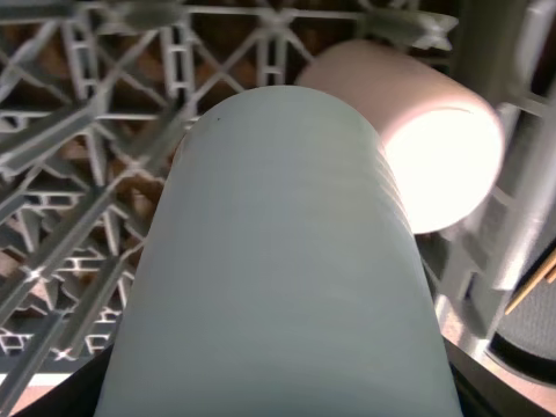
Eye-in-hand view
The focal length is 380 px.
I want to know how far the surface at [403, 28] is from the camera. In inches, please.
5.6 in

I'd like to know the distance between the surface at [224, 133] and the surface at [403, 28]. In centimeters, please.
9.3 cm

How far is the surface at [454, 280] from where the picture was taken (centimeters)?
20.6 cm

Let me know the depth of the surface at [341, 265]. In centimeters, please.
6.6 cm

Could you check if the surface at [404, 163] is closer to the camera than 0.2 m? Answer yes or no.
yes

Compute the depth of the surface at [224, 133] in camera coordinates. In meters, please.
0.095 m

